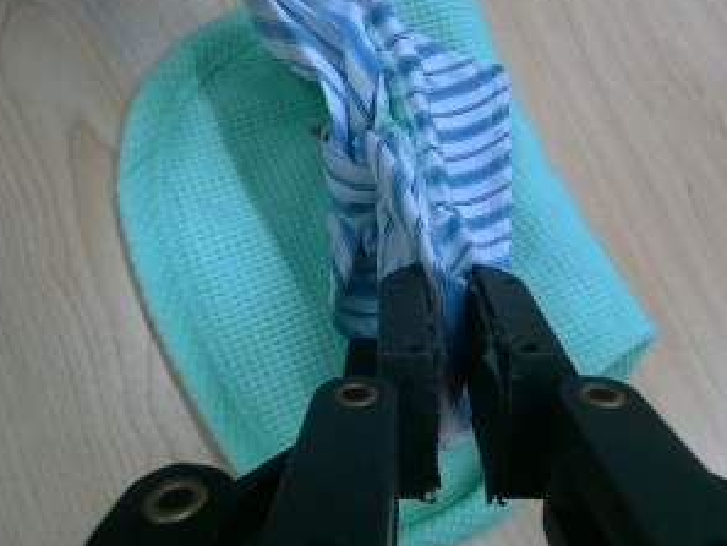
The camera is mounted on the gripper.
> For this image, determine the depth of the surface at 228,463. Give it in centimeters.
13.6 cm
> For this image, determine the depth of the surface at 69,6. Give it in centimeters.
16.4 cm
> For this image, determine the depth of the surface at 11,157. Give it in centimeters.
14.5 cm
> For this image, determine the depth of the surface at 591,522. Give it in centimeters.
6.4 cm
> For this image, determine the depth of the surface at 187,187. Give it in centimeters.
15.7 cm
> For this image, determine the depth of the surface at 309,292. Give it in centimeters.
15.7 cm
